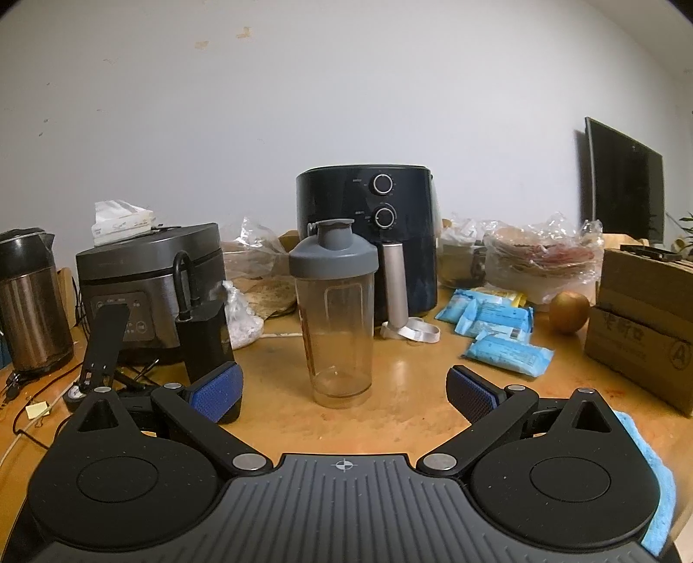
Width of the shaker bottle greater than 10 cm?
a: Yes b: No
-> b: No
Depth to the shaker bottle, please.
a: 104 cm b: 45 cm c: 68 cm d: 30 cm
-> d: 30 cm
